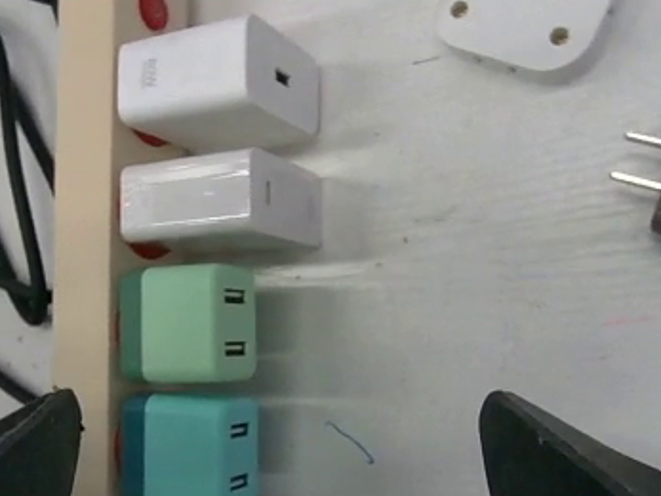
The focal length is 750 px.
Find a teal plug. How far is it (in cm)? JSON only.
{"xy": [187, 445], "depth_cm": 25.4}
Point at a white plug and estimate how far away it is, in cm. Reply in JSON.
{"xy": [214, 86], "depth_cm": 25.0}
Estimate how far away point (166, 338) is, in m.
0.26
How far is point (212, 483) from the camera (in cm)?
24.9
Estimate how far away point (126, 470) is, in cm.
26.6
